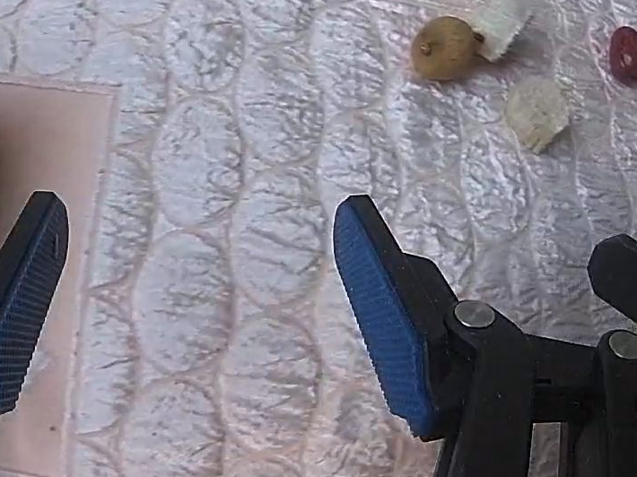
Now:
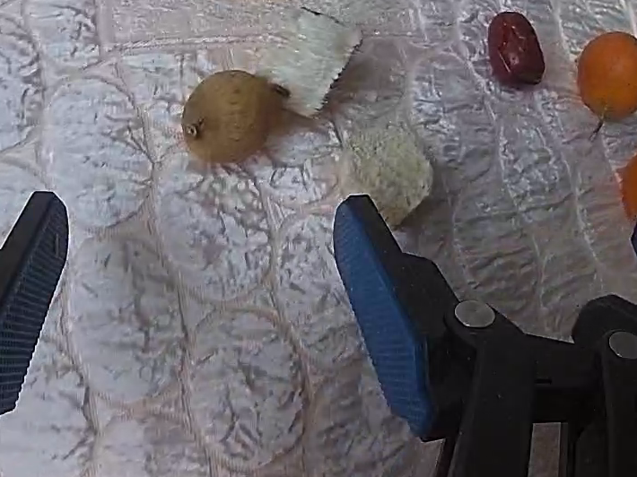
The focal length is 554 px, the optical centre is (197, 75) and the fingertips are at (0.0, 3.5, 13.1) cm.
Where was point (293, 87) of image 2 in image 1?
[488, 36]
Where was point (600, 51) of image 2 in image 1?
out of view
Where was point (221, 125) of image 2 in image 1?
[446, 47]
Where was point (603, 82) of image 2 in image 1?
out of view
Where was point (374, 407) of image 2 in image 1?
[514, 280]
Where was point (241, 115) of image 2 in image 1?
[459, 43]
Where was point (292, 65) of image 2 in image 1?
[489, 21]
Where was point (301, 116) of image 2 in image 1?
[487, 60]
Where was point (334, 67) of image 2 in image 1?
[517, 26]
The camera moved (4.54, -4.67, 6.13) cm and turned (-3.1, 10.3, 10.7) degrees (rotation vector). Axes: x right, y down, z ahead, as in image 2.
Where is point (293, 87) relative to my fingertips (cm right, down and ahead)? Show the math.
Match in image 1: (488, 36)
Lens distortion: too large to triangulate
Depth by eye ≈ 14.7 cm
Right of the camera = (x − centre x) × depth / focal length = (293 − 197) × 14.7 / 554 = 2.5 cm
Down from the camera = (y − centre y) × depth / focal length = (87 − 75) × 14.7 / 554 = 0.3 cm
Offset = (right, down, depth) − fingertips = (2.5, 0.3, 14.7) − (0.0, 3.5, 13.1) = (2.5, -3.2, 1.6) cm
If I closed now, would that point be between the fingertips? no
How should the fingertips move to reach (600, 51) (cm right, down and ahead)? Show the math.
Match in image 1: out of view, so can't triangulate
Depth by eye ≈ 16.5 cm
Right of the camera ≈ 14.9 cm
Down from the camera ≈ -0.9 cm
Offset = (right, down, depth) − fingertips = (14.9, -0.9, 16.5) − (0.0, 3.5, 13.1) = (14.9, -4.4, 3.4) cm
If I closed now, would that point be between the fingertips? no
